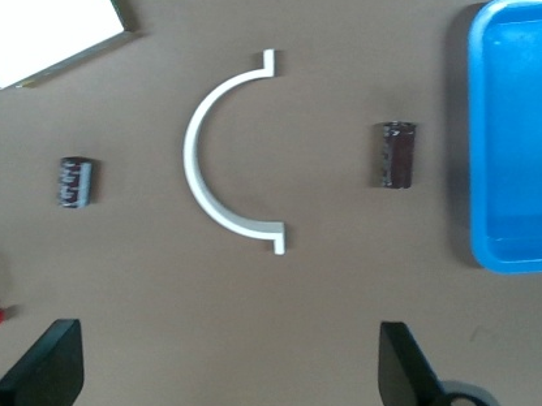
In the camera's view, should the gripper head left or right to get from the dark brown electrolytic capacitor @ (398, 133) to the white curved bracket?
Left.
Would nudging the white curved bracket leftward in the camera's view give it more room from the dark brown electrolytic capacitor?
Yes.
